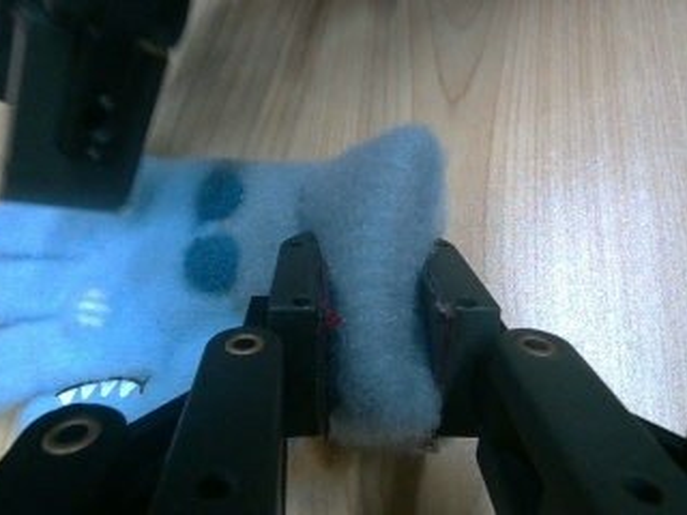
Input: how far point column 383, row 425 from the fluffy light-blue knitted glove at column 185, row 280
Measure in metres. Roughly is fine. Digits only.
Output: 0.05
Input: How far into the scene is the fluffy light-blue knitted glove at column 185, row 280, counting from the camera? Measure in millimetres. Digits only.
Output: 96
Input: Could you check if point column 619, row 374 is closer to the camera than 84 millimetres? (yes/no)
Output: no
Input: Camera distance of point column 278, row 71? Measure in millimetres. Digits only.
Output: 156
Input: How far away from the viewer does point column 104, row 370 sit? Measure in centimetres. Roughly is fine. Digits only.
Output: 9
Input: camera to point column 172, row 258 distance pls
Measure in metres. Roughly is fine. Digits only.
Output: 0.10
